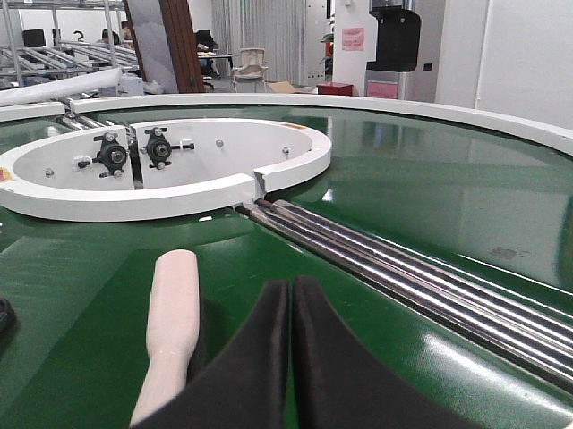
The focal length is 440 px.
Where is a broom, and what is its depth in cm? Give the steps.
Pixel: (175, 304)
Edge pixels: (146, 335), (196, 343)
Size in pixels = sqrt((196 - 146)^2 + (343 - 335)^2) = 51 px
Actual size ≈ 3.7 cm
Distance = focal length * actual size / size in pixels = 440 * 3.7 / 51 = 31.9 cm
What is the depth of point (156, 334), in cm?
30.3
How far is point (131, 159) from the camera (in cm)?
109.5
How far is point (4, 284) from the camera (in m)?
0.478
